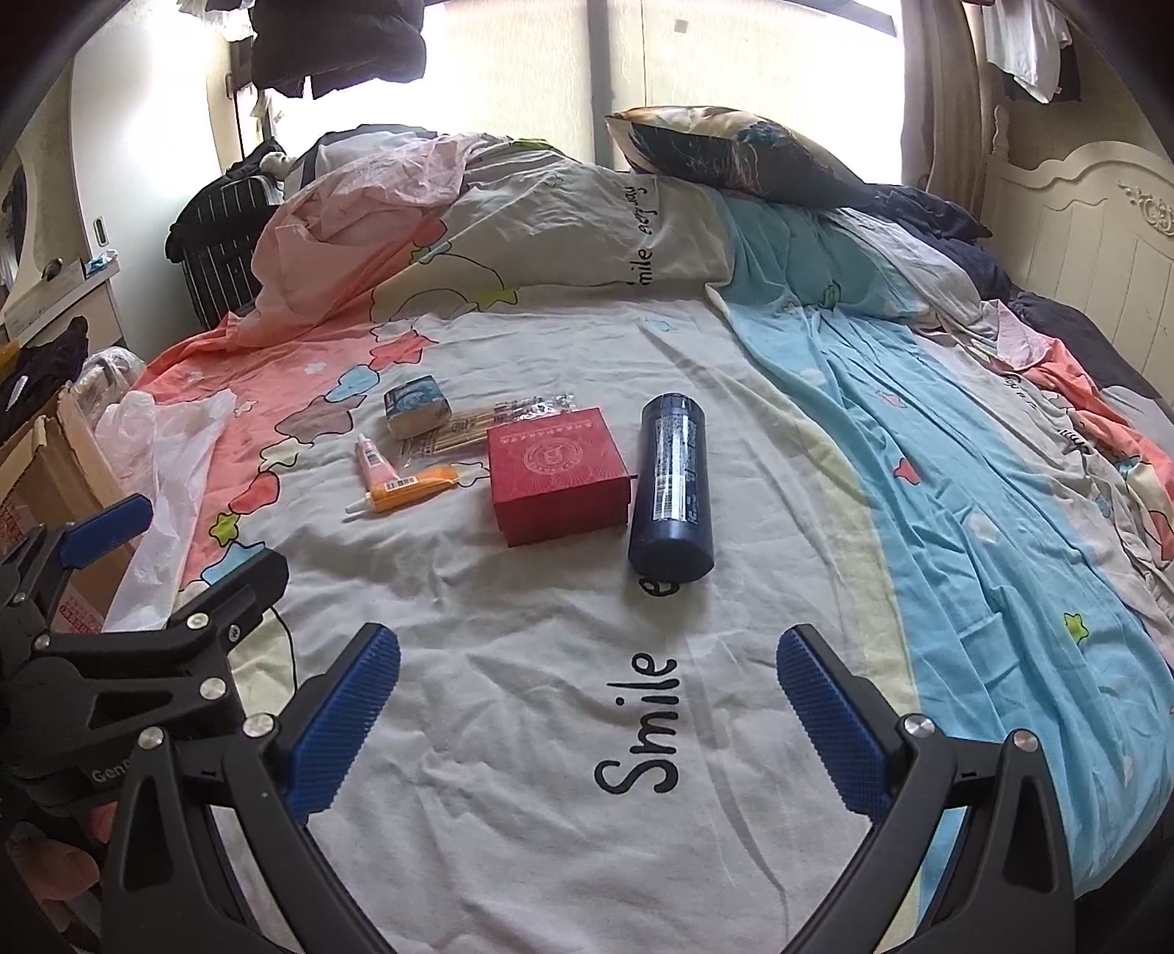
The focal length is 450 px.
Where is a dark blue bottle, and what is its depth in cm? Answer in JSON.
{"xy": [670, 544], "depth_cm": 20.7}
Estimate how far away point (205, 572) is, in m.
0.234
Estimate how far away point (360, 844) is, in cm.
13.0
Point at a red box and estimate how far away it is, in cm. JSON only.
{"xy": [560, 478], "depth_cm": 22.7}
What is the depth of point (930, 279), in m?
0.462
